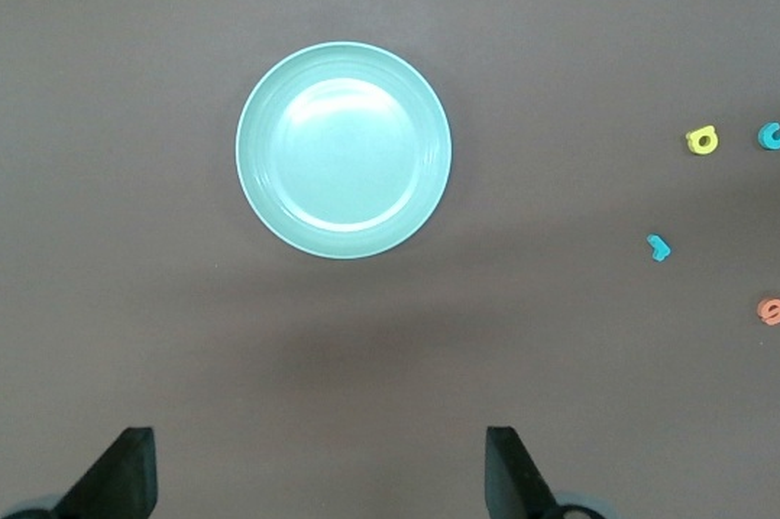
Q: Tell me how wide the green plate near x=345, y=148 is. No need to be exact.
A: roughly 196 mm
